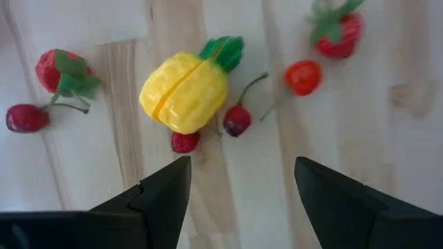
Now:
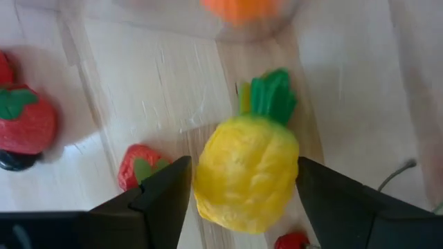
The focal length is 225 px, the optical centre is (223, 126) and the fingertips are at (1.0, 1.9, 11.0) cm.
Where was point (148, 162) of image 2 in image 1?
[68, 56]
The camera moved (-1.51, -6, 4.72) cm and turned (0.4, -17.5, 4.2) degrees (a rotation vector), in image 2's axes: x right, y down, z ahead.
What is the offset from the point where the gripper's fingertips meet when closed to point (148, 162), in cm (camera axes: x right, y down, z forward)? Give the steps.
In image 1: (68, 56)
Lens distortion: small
Without the rotation = (68, 56) rotated by (-0.4, 17.5, -4.2) degrees = (150, 75)
Shift in y = 75 - 162 = -87 px
Pixels from centre = 75 - 126 = -51 px
Depth = (focal length · move down - pixels from centre · move ahead) / shift = (225 · (-6) - (-51) · 4.72) / (-87) = (-1350 - (-240.72)) / (-87) = -1109.28 / (-87) = 12.8 cm
Right of the camera = (x - centre x) · depth / focal length = (148 - 223) · 12.8 / 225 = -4.3 cm
Down from the camera = (y - centre y) · depth / focal length = (162 - 126) · 12.8 / 225 = 2.0 cm
Offset = (right, down, depth) - fingertips = (-4.3, 2.0, 12.8) - (1.0, 1.9, 11.0) = (-5.3, 0.1, 1.8) cm
Between the fingers? no
